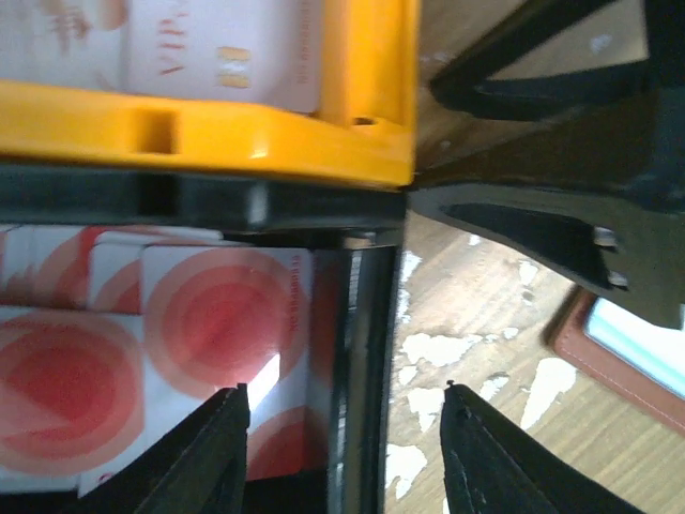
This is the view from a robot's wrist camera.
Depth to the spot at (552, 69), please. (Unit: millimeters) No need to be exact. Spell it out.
One hundred fifty-three millimetres.

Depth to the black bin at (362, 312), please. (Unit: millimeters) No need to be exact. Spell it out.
One hundred fourteen millimetres.

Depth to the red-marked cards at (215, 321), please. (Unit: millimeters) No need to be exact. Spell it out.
One hundred thirty-nine millimetres.

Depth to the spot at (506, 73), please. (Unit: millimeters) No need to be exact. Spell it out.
One hundred fifty-one millimetres.

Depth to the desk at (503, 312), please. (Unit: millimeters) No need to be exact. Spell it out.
One hundred sixty-five millimetres.

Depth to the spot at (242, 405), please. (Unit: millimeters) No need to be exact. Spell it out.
Ninety-eight millimetres.

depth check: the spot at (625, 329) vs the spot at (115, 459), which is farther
The spot at (625, 329).

